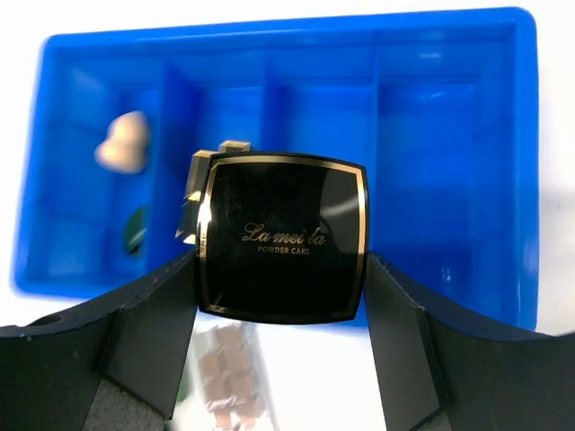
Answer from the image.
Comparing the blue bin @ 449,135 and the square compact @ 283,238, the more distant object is the blue bin.
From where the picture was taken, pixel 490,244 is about 237 mm away.
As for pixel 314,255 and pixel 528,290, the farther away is pixel 528,290.
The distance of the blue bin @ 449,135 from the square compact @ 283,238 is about 217 mm.
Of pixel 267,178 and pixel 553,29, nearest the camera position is pixel 267,178.
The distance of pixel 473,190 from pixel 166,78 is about 258 mm.
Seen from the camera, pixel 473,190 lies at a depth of 276 mm.
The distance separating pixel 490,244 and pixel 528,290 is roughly 48 mm.
